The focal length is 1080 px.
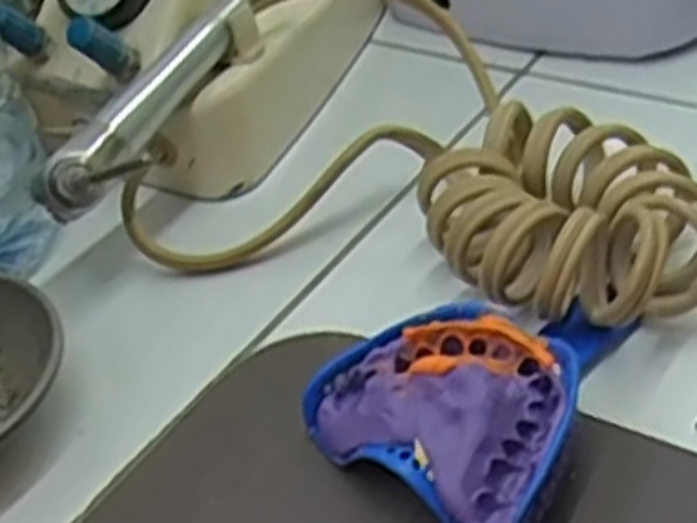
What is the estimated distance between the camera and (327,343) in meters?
0.332

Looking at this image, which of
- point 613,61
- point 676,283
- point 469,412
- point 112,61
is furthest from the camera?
point 613,61

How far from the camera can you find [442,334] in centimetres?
30.3

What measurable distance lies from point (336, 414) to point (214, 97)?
14.1 cm

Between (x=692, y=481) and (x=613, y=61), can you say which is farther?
(x=613, y=61)

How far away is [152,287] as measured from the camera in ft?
1.246

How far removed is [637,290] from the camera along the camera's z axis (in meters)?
0.299

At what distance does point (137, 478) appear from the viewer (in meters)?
0.301

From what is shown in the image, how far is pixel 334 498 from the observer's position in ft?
0.932

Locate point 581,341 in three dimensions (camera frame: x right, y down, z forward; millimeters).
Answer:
(68, 24, 313)

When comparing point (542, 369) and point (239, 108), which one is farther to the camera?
point (239, 108)

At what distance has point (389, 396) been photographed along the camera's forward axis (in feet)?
0.921

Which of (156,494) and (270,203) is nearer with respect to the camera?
(156,494)

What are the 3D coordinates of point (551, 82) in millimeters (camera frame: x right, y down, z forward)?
(84, -74, 445)

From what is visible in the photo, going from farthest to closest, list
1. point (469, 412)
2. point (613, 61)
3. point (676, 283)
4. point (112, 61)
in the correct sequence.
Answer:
point (613, 61), point (112, 61), point (676, 283), point (469, 412)

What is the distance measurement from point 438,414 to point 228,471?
0.064 m

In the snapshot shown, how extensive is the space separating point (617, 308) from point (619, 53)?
17.2 cm

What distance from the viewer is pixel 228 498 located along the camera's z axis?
0.289 meters

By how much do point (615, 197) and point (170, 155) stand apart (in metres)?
0.163

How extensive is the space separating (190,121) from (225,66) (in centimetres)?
2.6

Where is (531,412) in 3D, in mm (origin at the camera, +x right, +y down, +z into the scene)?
(48, 40, 280)

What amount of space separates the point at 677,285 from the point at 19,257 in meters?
0.232

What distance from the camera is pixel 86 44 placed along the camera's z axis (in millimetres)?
372
